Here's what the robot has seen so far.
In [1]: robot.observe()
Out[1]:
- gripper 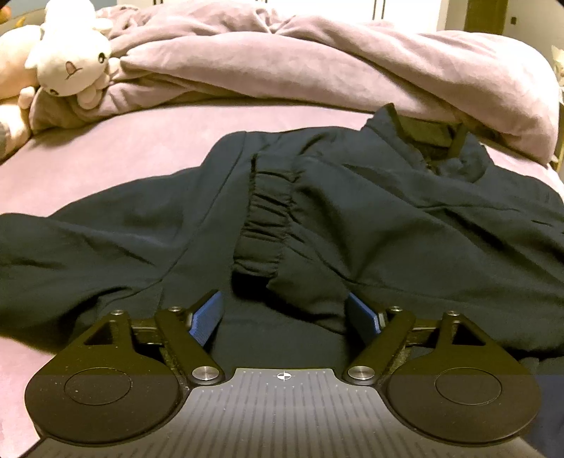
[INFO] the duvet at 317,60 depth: 36.7 centimetres
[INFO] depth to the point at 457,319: 8.1 centimetres
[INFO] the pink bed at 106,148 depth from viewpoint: 33.4 centimetres
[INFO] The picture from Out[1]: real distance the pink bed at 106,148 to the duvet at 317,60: 37.0 centimetres
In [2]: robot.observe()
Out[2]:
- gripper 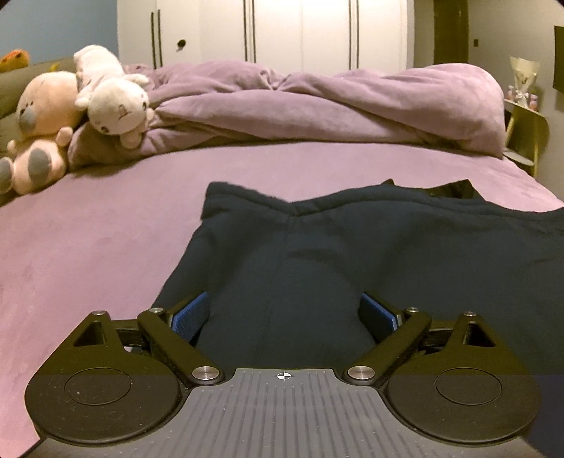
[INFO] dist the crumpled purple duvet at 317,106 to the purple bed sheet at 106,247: 52.5 centimetres
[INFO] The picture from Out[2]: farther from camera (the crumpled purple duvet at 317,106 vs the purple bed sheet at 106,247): the crumpled purple duvet
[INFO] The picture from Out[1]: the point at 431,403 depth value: 4.5 centimetres
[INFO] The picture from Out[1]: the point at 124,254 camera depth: 15.1 centimetres
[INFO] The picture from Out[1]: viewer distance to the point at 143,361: 6.1 centimetres
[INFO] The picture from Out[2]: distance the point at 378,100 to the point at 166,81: 78.3 centimetres
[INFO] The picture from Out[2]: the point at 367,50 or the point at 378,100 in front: the point at 378,100
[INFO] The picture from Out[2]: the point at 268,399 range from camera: 5.3 centimetres
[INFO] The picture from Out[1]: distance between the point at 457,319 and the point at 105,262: 19.5 centimetres
